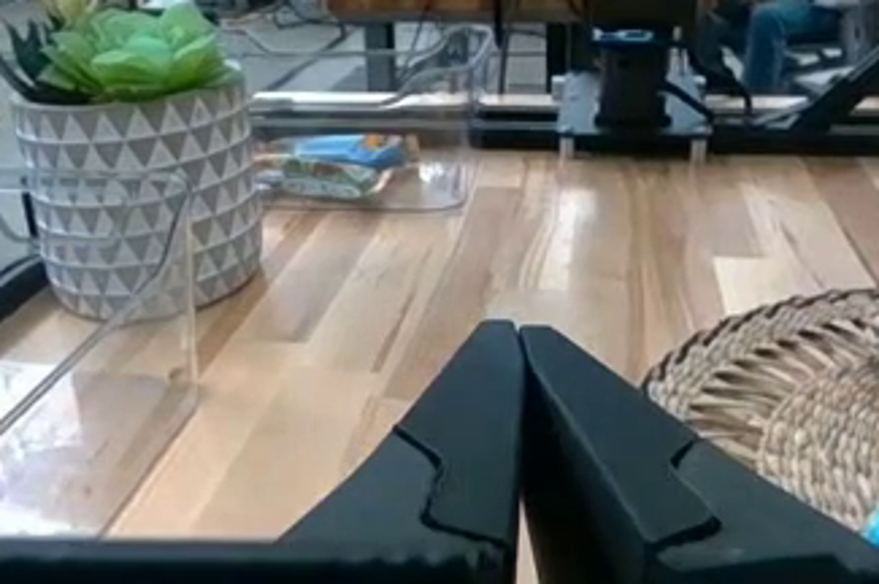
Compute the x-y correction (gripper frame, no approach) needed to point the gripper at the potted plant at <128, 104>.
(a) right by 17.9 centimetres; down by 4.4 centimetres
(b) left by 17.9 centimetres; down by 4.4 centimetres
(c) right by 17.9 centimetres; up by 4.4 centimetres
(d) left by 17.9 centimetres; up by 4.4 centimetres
(b)
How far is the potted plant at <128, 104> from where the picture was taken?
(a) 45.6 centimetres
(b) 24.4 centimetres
(a)
